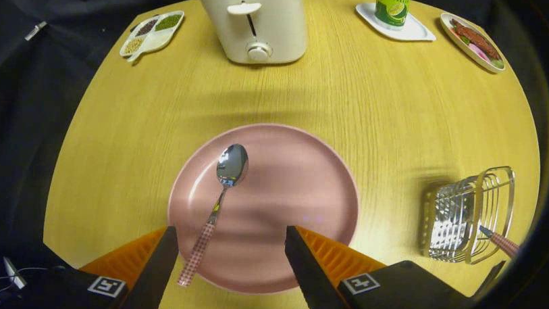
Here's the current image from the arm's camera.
camera to the spot at (153, 3) distance pls
A) 140.6 cm B) 45.1 cm C) 79.6 cm
Answer: B
The spot at (229, 132) — depth?
A) 11.1 cm B) 24.4 cm
Answer: B
Tell me: the spot at (246, 20) or the spot at (119, 94), which is nearer the camera?
A) the spot at (119, 94) B) the spot at (246, 20)
Answer: B
What depth would a depth sensor at the camera report for the spot at (296, 42)?
A) 9.8 cm B) 26.2 cm C) 16.0 cm
Answer: B
Report the depth value at the spot at (398, 226).
A) 44.2 cm B) 21.2 cm
Answer: B
Measure how far the spot at (61, 124) and the spot at (246, 20) are from each other.
A) 41.6 cm B) 84.1 cm
Answer: B
How far apart, point to point, are the spot at (153, 3) and the spot at (229, 132)?
A) 228.1 cm B) 62.9 cm C) 119.7 cm D) 434.4 cm
Answer: B
